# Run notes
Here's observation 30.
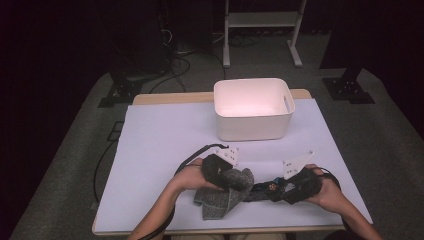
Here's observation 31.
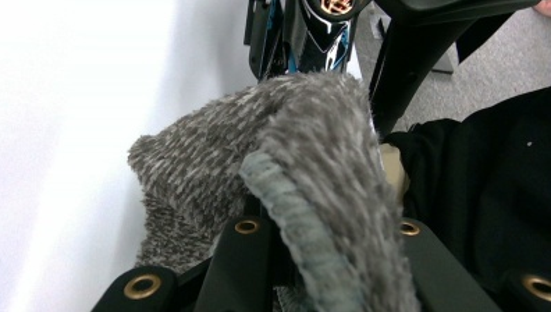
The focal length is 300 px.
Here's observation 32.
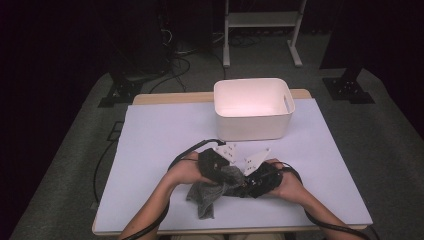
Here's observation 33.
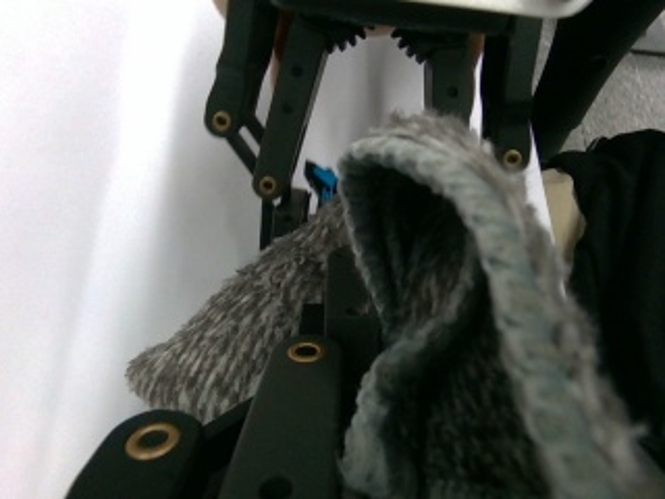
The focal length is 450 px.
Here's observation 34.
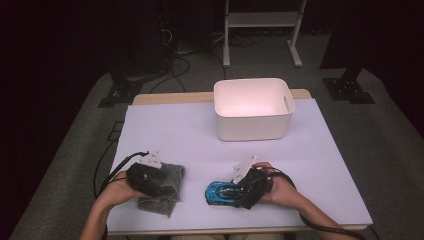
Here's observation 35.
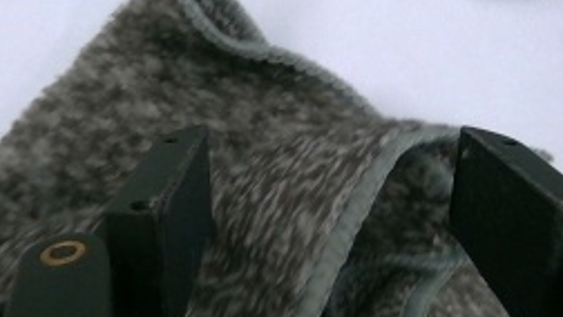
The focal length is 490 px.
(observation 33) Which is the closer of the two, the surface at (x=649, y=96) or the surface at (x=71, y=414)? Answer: The surface at (x=71, y=414)
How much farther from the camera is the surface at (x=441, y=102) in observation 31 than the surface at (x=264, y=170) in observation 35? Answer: 108.1cm
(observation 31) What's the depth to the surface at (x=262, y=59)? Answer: 15.6cm
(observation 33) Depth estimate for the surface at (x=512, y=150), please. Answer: 12.3cm
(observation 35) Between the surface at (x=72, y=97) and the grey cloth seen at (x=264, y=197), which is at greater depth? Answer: The surface at (x=72, y=97)
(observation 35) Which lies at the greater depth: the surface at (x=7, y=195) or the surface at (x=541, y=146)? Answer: The surface at (x=541, y=146)
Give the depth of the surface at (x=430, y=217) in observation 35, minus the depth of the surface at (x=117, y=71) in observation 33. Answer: -10.3cm
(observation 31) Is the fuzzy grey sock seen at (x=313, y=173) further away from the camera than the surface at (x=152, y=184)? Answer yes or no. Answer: No
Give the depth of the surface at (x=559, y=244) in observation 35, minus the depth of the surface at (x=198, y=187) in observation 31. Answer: -3.8cm
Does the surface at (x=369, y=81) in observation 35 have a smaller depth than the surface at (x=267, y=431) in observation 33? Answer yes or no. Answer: No
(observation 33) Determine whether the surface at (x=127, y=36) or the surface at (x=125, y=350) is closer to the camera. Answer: The surface at (x=125, y=350)
